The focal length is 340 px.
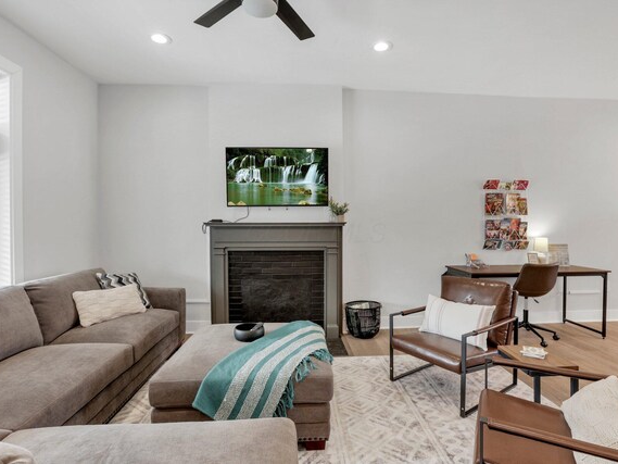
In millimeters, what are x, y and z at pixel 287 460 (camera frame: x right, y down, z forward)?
(-75, 787, 1166)

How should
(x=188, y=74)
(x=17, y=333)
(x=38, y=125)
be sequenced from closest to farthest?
(x=17, y=333)
(x=38, y=125)
(x=188, y=74)

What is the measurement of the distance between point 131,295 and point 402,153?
323 cm

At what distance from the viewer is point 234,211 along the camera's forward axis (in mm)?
3784

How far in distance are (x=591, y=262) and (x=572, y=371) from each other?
11.9ft

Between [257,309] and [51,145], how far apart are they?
252 centimetres

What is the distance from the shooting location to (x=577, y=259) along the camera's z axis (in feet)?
13.9

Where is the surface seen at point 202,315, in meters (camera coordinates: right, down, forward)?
(-1.23, 0.97, 3.94)

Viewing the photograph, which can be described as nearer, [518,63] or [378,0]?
[378,0]

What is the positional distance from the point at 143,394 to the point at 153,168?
2452 mm

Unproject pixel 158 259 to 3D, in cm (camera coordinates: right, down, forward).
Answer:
(-174, 31, 393)

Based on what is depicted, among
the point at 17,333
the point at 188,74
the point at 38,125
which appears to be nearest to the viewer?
the point at 17,333

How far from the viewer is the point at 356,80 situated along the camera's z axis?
3.68m

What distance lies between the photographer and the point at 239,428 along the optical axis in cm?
131

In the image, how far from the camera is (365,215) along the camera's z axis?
4.01m

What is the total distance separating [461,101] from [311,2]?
2.47 m

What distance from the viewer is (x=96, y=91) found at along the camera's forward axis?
12.6 feet

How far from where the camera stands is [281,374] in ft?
5.95

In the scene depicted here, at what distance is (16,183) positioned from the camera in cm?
278

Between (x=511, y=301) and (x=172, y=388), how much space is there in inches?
93.5

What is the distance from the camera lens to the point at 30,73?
291 centimetres

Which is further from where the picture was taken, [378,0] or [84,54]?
[84,54]

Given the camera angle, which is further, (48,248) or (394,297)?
(394,297)
